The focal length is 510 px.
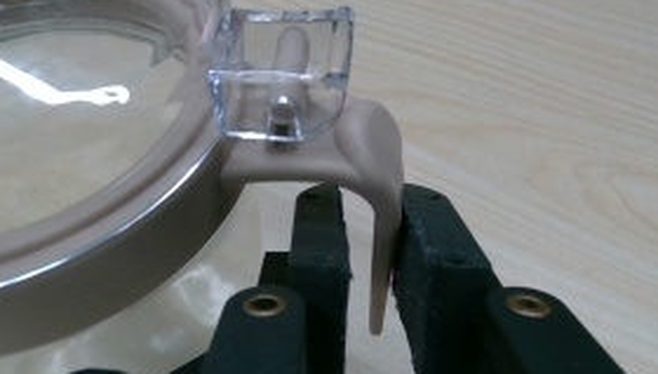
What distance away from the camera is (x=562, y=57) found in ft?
0.804

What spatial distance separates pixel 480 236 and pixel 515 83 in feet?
0.289

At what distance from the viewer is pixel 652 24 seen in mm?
267

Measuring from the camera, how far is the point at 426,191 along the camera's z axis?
0.337 feet

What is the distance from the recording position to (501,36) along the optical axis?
0.253 meters

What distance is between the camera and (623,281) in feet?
0.560

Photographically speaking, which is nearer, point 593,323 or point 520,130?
point 593,323

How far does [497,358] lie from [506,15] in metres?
0.239

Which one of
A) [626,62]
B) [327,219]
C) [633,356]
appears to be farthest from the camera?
[626,62]

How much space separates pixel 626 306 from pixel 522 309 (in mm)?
119

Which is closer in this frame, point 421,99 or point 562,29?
point 421,99

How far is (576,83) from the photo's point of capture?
0.234m

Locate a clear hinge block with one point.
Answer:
(285,76)

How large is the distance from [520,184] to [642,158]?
0.056 m

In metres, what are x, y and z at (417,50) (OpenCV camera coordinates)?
(0.042, -0.064, 0.242)

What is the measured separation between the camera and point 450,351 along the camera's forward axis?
77 mm

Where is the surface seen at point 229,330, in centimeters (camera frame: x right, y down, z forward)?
(-1.3, 1.8, 6.5)

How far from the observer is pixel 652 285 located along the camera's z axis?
0.170m
